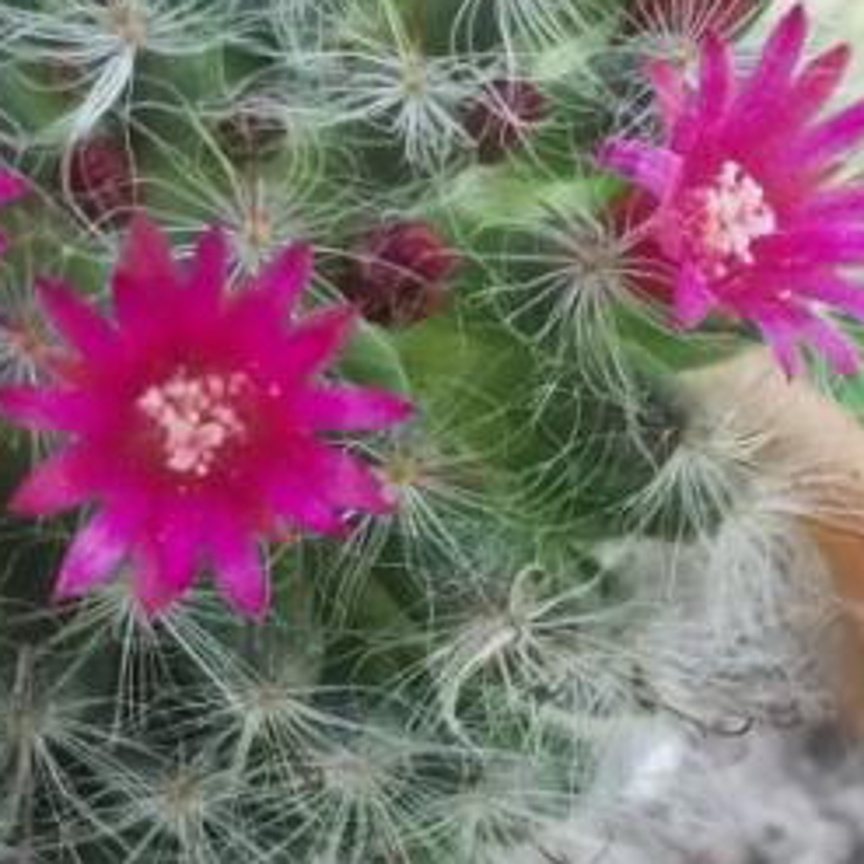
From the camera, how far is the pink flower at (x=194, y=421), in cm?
The image puts the pink flower at (x=194, y=421) at a depth of 17.5 centimetres.
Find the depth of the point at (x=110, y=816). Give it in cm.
The scene depth at the point at (x=110, y=816) is 19.6 centimetres.
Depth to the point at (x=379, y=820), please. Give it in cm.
The point at (x=379, y=820) sits 19.6 centimetres from the camera.
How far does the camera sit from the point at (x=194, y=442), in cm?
In this image, the depth of the point at (x=194, y=442) is roughly 17.5 centimetres.
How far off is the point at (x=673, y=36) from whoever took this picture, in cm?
The point at (x=673, y=36) lies at roughly 19.5 centimetres from the camera.
